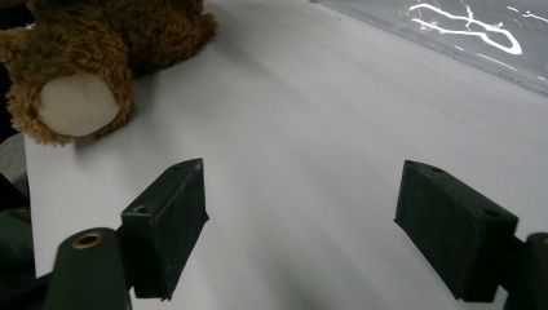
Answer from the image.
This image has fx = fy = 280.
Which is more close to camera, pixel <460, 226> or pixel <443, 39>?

Checking pixel <460, 226> against pixel <443, 39>, the one with less depth is pixel <460, 226>.

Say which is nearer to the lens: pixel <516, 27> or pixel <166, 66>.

Weighing pixel <516, 27> against pixel <166, 66> for camera distance, the nearer is pixel <516, 27>.

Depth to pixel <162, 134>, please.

From the viewpoint of this photo, pixel <162, 134> is 21.2 cm away.

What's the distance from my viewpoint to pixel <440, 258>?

Pixel <440, 258> is at a depth of 7.5 cm.

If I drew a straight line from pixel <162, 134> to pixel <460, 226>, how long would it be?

The actual distance between pixel <162, 134> and pixel <460, 226> is close to 19.7 cm.

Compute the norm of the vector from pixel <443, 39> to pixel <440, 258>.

A straight line from pixel <443, 39> to pixel <440, 258> would be 19.7 cm long.

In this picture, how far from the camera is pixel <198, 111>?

From the lens, pixel <198, 111> is about 22.0 cm away.

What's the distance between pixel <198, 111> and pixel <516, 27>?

Straight-line distance, pixel <198, 111> to pixel <516, 27>: 24.2 cm.

